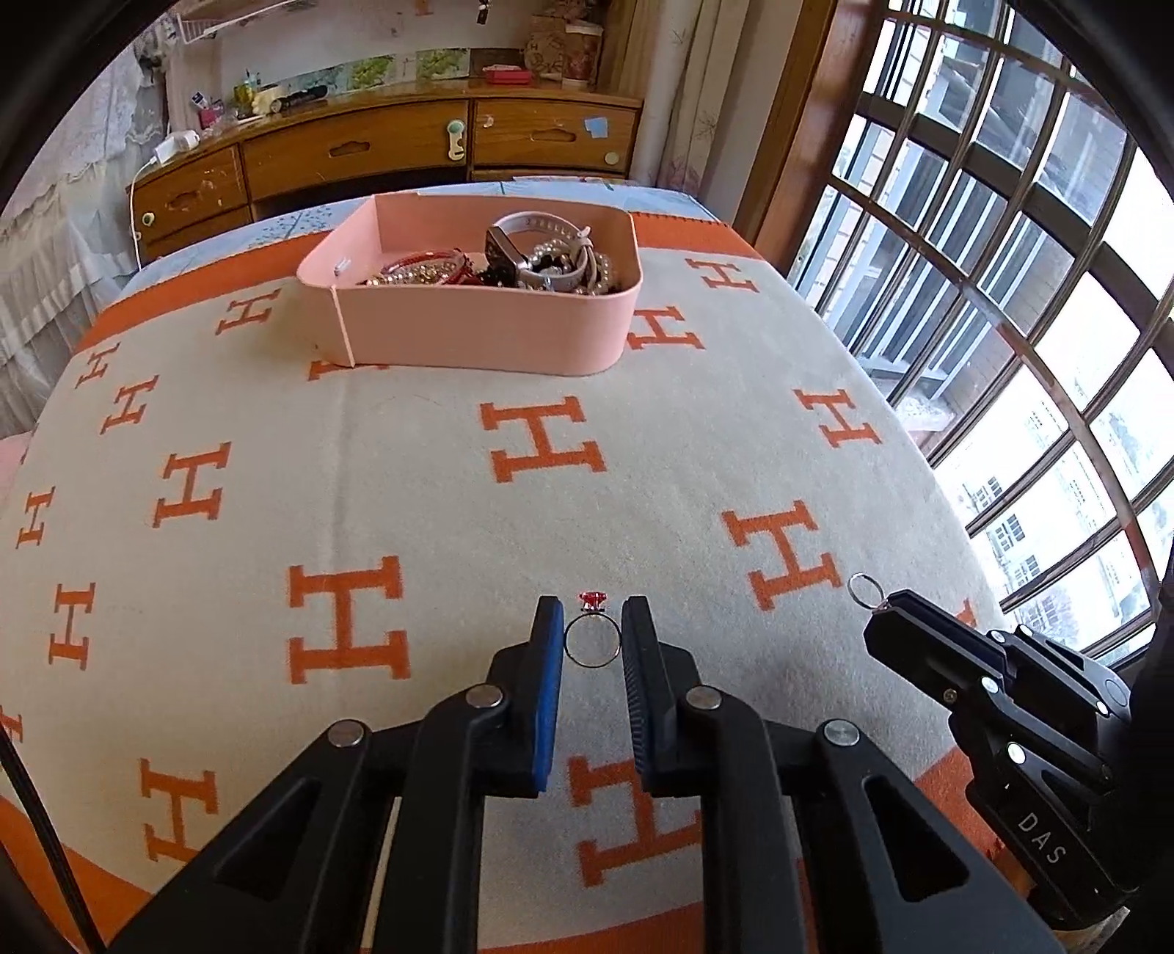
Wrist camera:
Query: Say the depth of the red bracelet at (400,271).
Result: Approximately 239 mm.
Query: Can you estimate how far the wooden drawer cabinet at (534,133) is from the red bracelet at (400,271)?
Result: Approximately 736 mm.
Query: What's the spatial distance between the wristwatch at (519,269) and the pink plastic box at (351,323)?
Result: Approximately 90 mm.
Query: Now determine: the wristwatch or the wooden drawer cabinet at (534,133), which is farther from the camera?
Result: The wooden drawer cabinet.
